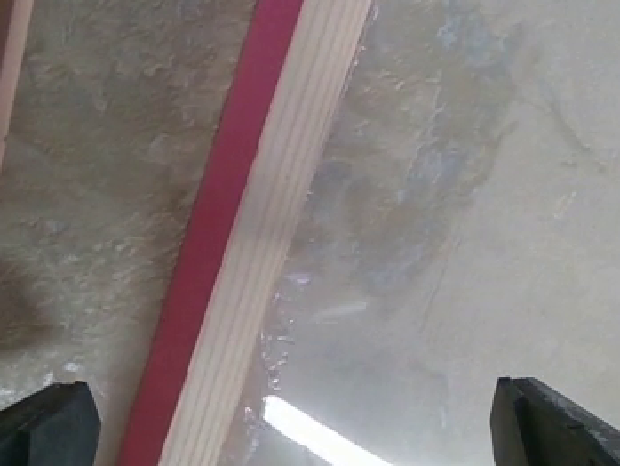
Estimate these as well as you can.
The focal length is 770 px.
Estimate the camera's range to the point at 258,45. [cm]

~16.5 centimeters.

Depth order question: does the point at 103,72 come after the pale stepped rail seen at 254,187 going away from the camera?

No.

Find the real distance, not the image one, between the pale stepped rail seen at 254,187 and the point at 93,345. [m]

~0.050 meters.

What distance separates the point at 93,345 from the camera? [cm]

~16.7 centimeters.

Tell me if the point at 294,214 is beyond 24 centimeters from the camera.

No.

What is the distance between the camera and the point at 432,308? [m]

~0.212 meters.

